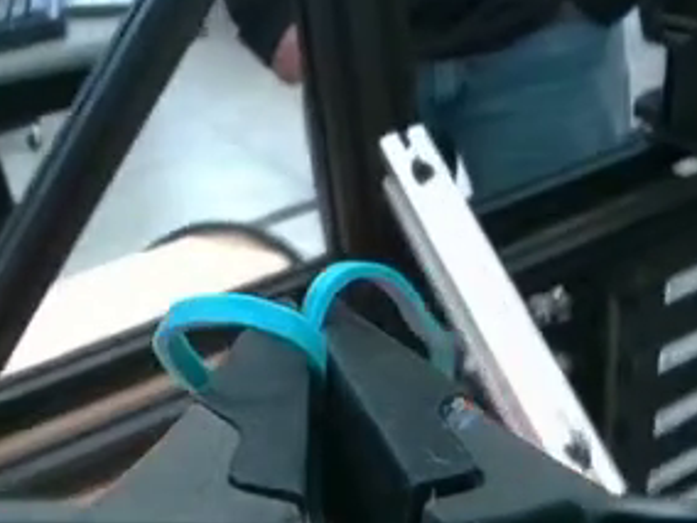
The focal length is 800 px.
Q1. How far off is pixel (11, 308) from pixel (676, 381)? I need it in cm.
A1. 34.5 centimetres

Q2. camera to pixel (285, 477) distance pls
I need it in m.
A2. 0.062 metres

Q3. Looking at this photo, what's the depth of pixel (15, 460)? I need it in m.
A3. 0.301 metres

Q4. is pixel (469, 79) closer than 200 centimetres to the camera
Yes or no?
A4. Yes

